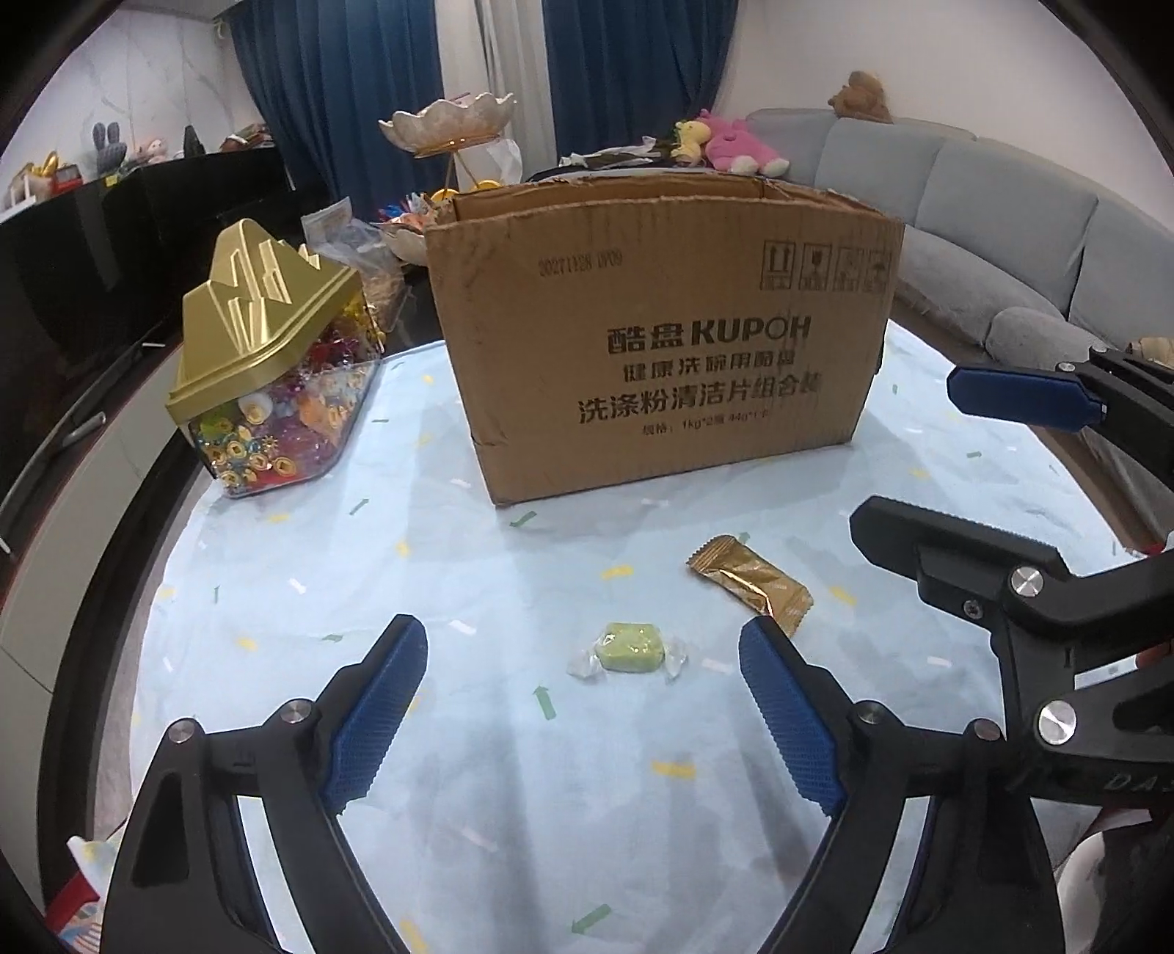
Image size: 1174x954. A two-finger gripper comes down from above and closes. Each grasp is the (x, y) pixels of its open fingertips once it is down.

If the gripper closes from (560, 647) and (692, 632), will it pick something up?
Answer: Yes

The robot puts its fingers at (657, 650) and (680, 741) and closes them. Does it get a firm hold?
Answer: No

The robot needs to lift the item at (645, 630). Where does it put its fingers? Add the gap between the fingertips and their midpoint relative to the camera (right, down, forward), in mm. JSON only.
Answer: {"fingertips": [[621, 606], [637, 691]], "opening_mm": 40, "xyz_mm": [20, 61, 179]}

